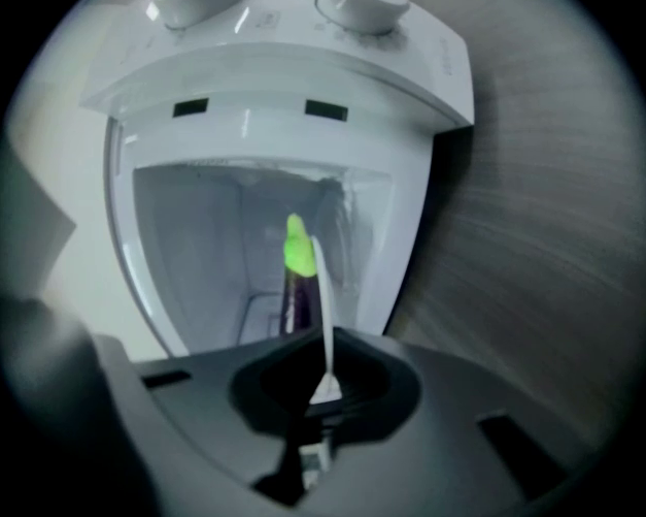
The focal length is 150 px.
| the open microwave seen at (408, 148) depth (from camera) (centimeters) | 8.3 |
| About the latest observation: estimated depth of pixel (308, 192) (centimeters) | 31.3 |
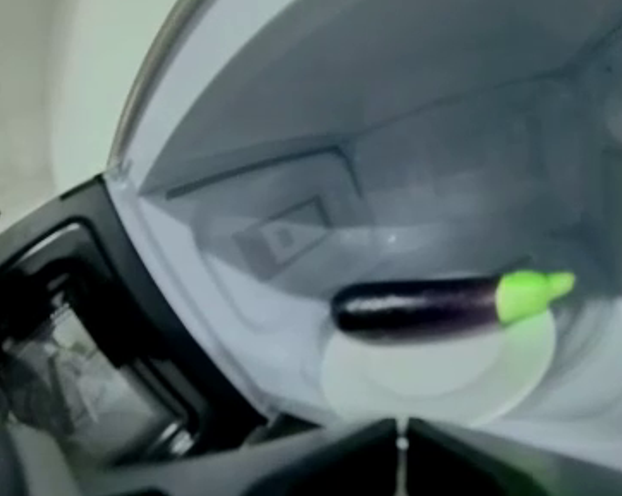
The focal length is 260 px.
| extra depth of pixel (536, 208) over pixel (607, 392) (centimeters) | 16.2 |
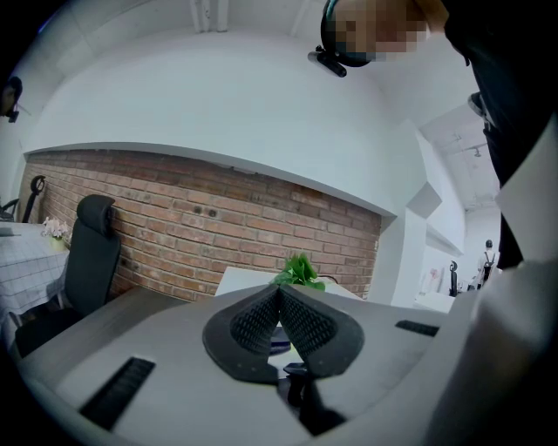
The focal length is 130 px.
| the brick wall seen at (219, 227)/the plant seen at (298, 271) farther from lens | brick wall |
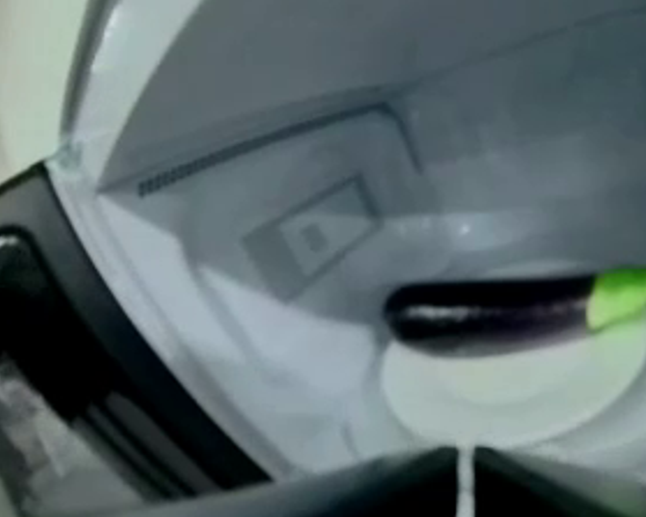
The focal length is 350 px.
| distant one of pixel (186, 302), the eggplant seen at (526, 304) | pixel (186, 302) |
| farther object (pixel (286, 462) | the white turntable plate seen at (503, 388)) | pixel (286, 462) |
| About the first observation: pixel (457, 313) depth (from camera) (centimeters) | 9.0 |
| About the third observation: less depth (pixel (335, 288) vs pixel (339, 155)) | pixel (335, 288) |
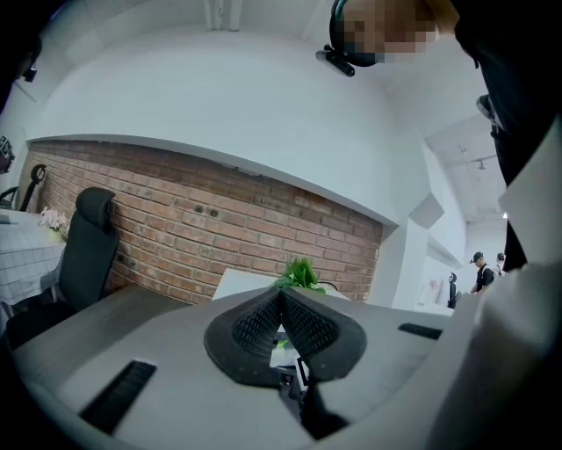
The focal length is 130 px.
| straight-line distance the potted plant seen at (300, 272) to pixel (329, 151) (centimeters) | 56.0 |
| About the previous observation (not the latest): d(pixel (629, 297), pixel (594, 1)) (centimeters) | 19.2 |
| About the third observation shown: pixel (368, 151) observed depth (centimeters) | 64.4 |
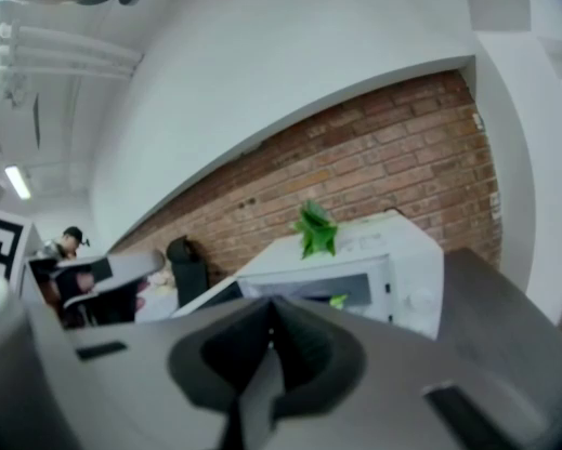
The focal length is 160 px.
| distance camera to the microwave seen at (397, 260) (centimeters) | 22.3 |
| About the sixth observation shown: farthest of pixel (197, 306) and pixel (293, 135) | pixel (293, 135) |
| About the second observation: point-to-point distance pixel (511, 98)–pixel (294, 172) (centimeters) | 23.4 |
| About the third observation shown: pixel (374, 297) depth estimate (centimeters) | 71.0 |
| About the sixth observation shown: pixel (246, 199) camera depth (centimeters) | 78.4 |
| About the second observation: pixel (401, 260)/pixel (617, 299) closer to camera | pixel (617, 299) |
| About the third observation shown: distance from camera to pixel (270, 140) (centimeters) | 49.6 |
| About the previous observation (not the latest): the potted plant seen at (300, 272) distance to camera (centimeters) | 32.9 |
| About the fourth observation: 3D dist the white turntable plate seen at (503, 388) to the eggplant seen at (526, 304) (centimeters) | 4.5 |
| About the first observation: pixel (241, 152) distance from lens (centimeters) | 6.8 |
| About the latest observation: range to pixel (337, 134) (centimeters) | 55.9 |
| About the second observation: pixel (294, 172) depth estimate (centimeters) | 28.4 |
